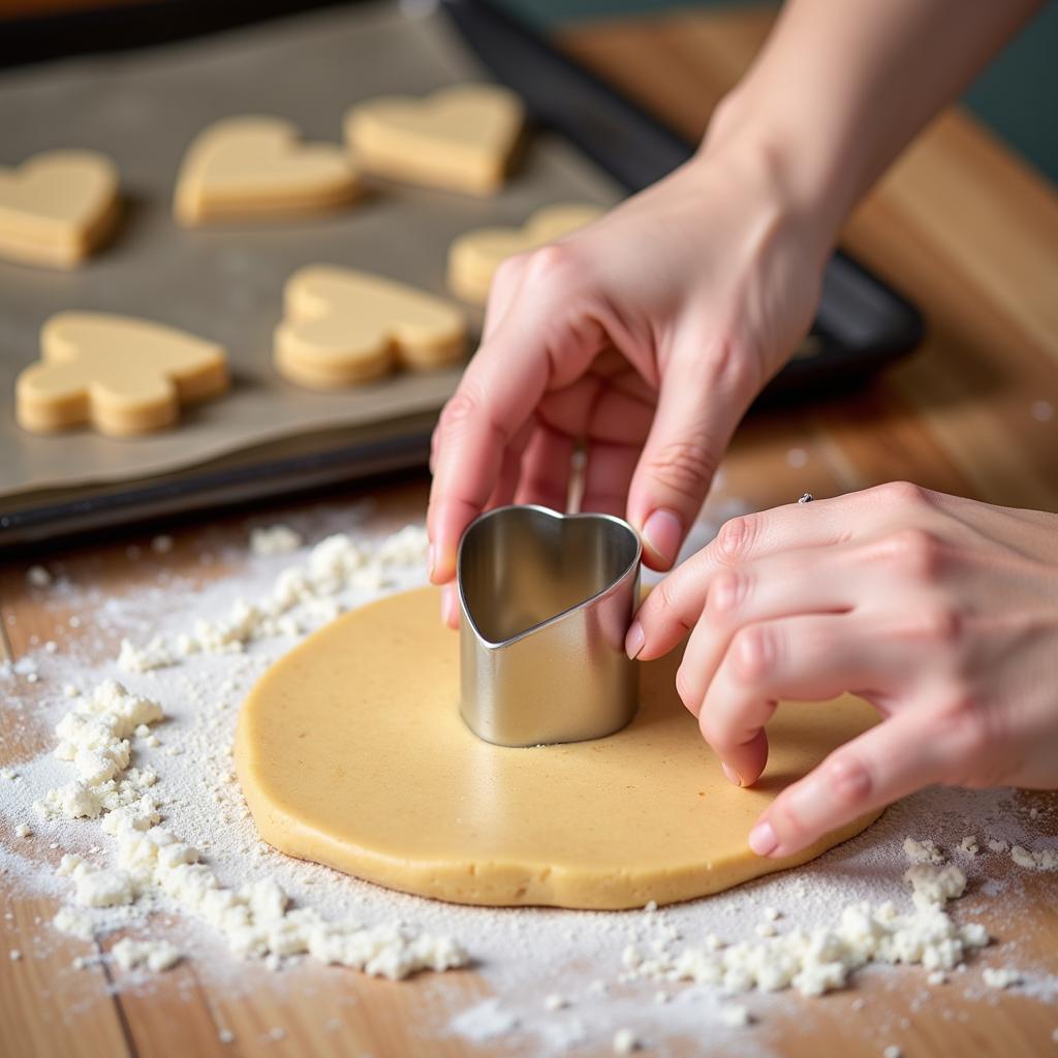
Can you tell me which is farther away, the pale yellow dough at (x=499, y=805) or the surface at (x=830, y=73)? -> surface at (x=830, y=73)
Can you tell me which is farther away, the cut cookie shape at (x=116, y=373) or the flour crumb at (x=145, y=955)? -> cut cookie shape
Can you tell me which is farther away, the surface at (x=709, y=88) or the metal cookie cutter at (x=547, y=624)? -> surface at (x=709, y=88)
